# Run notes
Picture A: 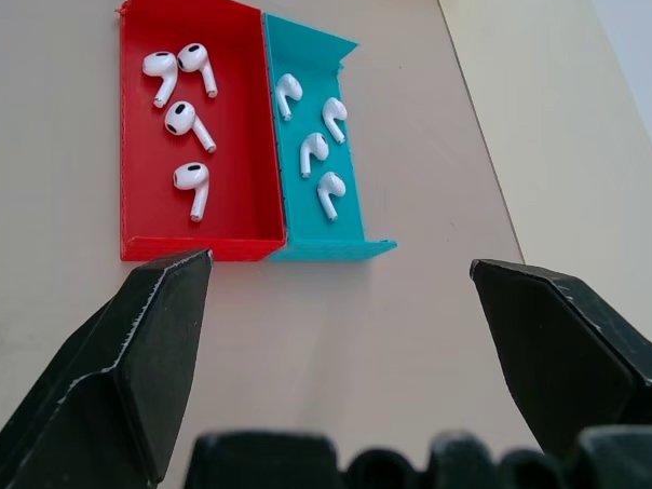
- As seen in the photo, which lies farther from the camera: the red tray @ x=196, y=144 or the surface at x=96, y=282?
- the red tray @ x=196, y=144
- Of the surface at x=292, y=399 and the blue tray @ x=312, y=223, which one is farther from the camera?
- the blue tray @ x=312, y=223
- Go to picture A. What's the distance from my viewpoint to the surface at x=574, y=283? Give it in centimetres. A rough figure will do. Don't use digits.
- eight centimetres
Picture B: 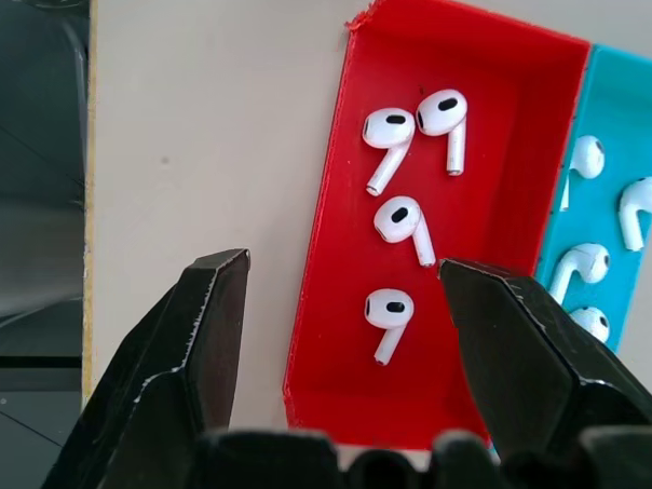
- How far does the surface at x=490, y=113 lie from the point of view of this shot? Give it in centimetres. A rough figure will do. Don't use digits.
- seventeen centimetres
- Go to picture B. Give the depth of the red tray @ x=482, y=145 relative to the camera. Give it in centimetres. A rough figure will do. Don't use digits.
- seventeen centimetres
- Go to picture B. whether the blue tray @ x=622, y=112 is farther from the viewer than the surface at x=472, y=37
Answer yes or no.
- yes
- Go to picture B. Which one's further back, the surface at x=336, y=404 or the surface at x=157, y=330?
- the surface at x=336, y=404
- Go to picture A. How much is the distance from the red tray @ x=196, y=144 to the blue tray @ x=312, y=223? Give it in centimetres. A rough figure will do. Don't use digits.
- eight centimetres
